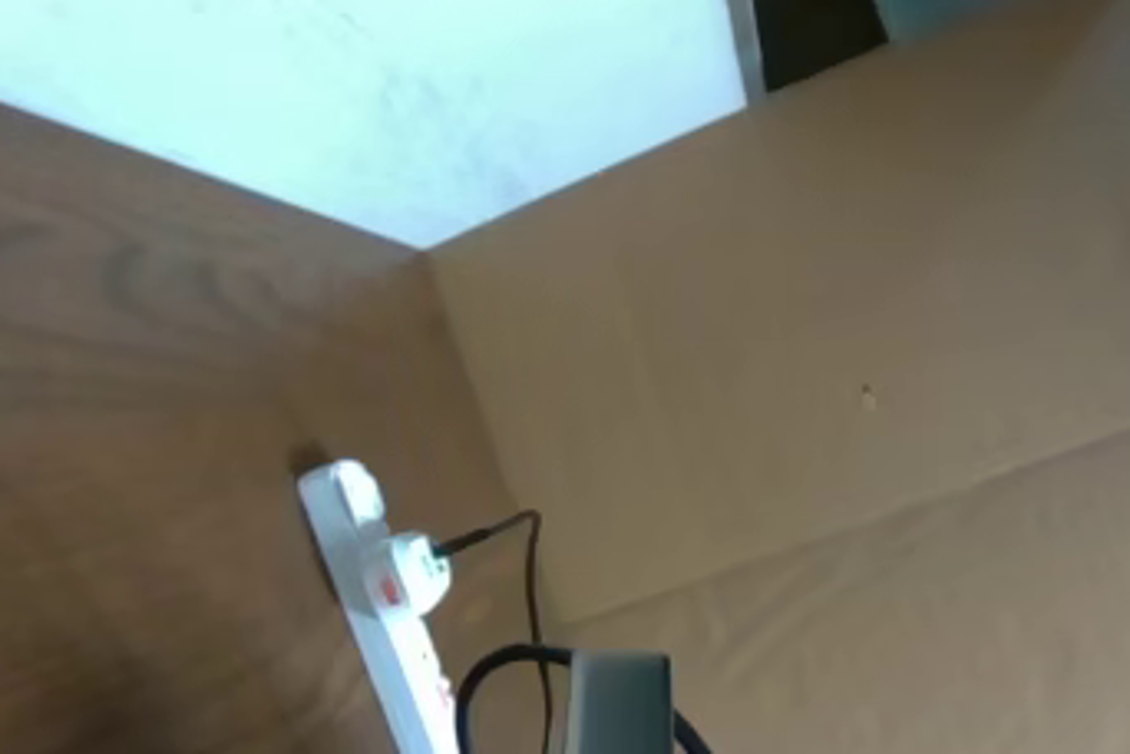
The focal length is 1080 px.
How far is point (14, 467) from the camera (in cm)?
44.1
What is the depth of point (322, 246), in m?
0.850
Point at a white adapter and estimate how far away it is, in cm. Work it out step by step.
Position in the image: (388, 570)
Edges: (344, 461), (455, 737)
Apparent size = sqrt((455 - 344)**2 + (737 - 461)**2) = 297 px
Actual size ~ 19.1 cm
Distance = focal length * actual size / apparent size = 1080 * 19.1 / 297 = 69.5 cm
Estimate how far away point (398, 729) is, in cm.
66.3
